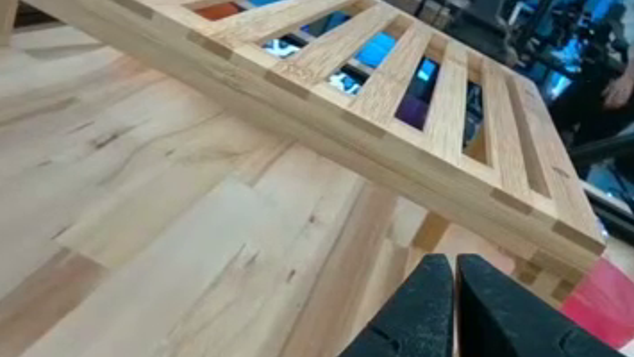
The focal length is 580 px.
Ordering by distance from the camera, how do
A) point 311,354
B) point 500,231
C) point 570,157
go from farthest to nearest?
point 570,157 > point 311,354 > point 500,231

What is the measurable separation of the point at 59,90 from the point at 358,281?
0.290m

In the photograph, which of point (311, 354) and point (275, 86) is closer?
point (275, 86)

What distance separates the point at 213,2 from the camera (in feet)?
0.773

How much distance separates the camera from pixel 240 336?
1.090ft

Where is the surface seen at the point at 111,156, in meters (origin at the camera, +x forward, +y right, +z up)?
(0.444, -0.147, 0.016)

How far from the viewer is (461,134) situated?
22.5 centimetres

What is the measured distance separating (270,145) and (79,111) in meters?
0.177

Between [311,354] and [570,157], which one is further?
[570,157]

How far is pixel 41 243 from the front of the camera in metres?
0.336

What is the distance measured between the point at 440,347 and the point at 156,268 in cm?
30.9

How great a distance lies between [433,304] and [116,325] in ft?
0.850

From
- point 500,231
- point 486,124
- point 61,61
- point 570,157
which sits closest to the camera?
point 500,231

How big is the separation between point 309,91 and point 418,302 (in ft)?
0.401

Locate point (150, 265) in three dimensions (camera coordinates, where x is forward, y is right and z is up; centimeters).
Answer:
(35.7, -9.6, -5.1)

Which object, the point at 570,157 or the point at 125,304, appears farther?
the point at 570,157

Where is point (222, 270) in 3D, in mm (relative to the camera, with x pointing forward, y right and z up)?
(379, -58, -58)

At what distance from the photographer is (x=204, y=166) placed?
0.488m

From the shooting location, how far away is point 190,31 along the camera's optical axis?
196mm

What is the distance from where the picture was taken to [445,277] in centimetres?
9.1

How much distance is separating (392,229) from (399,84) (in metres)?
0.300

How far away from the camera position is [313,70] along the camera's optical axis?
213mm

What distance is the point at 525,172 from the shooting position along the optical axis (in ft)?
0.778
